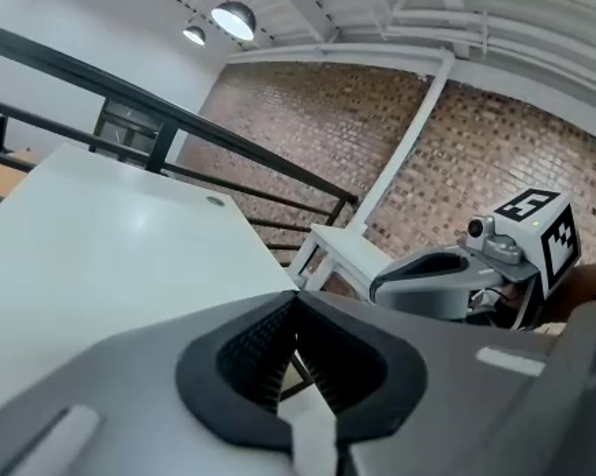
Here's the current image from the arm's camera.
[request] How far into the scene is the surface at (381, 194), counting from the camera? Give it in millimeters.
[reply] approx. 1600 millimeters
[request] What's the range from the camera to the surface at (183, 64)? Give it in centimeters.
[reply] approx. 332.3 centimeters
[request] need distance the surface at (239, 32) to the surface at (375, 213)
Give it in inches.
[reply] approx. 91.0 inches
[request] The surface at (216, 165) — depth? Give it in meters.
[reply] approx. 3.660 meters
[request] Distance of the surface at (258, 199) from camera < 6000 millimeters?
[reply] yes
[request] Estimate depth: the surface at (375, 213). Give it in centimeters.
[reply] approx. 174.8 centimeters
